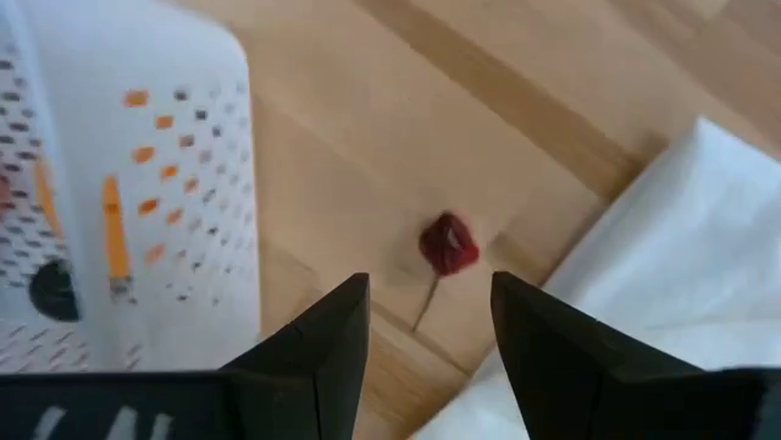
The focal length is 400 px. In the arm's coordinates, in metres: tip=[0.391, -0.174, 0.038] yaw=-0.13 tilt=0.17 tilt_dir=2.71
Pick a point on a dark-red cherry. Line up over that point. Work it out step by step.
Dark-red cherry: at (450, 245)
Spot straight below the gripper: (442, 254)
Error right in the picture ≈ 0.004 m
Error up in the picture ≈ 0.003 m
Picture right, in the arm's axes = (cos(yaw), sin(yaw)) = (cos(-0.13), sin(-0.13)) = (0.992, -0.130)
Picture up, in the arm's axes = (-sin(yaw), cos(yaw)) = (0.130, 0.992)
Move = error right · picture right + error up · picture up = 0.004 · (0.992, -0.130) + 0.003 · (0.130, 0.992) = (0.004, 0.002) m
New position = tip + move = (0.391, -0.174) + (0.004, 0.002) = (0.395, -0.172) m
Length of the move = √(0.004² + 0.002²) = 0.004 m
Lined up to begin with (within 0.02 m)? 0.004 < 0.02, so yes
